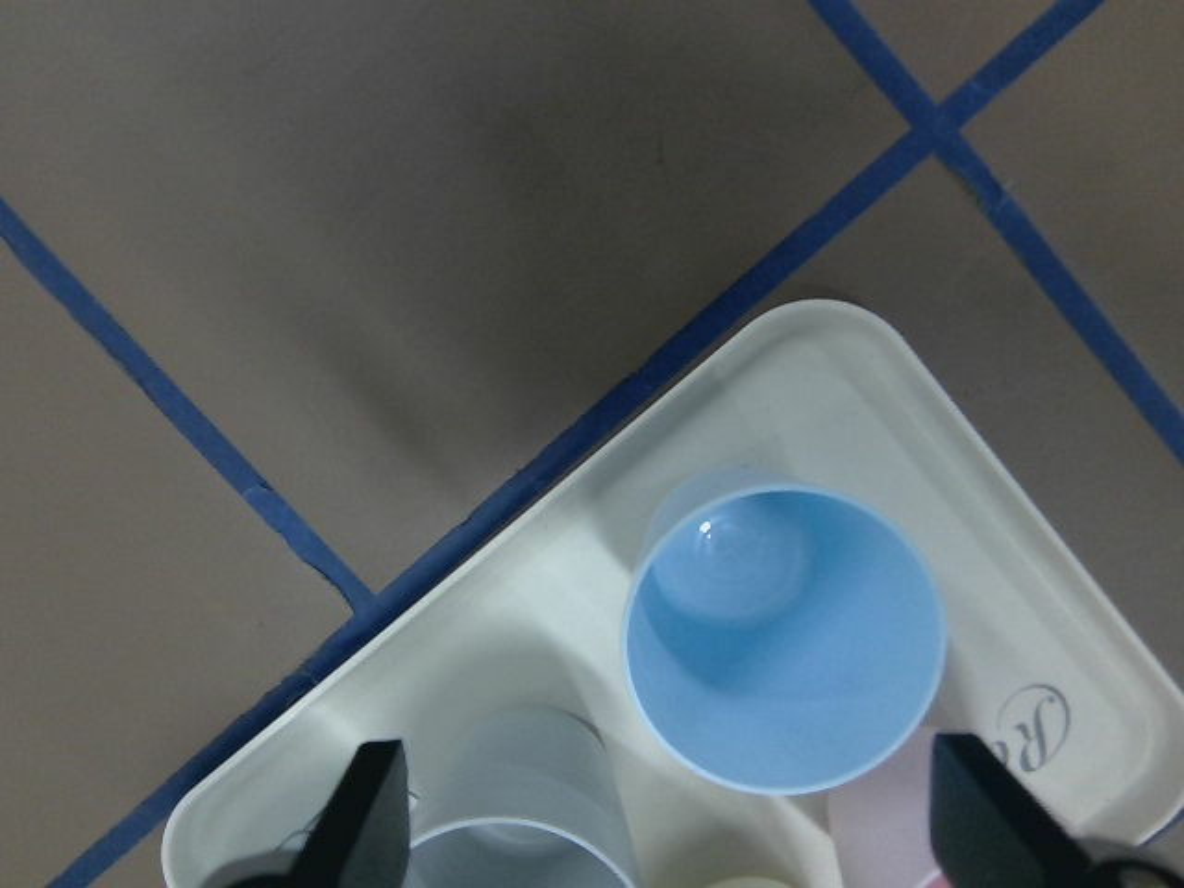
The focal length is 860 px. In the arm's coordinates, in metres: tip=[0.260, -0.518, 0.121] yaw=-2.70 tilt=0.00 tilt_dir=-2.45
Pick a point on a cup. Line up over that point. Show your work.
Cup: pixel (524, 814)
Where the gripper would land: (646, 644)
Gap right in the image: about -0.031 m
Gap up in the image: about -0.038 m
Image right, in the arm's axes = (cos(yaw), sin(yaw)) = (cos(-2.70), sin(-2.70)) = (-0.904, -0.427)
Image up, in the arm's axes = (-sin(yaw), cos(yaw)) = (0.427, -0.904)
Move = gap right * image right + gap up * image up = -0.031 * (-0.904, -0.427) + (-0.038) * (0.427, -0.904) = (0.012, 0.048) m
Target = tip + move = (0.260, -0.518) + (0.012, 0.048) = (0.272, -0.470) m
Length of the move = sqrt(0.012^2 + 0.048^2) = 0.049 m
Lined up to begin with (within 0.02 m)? 0.049 >= 0.02, so no
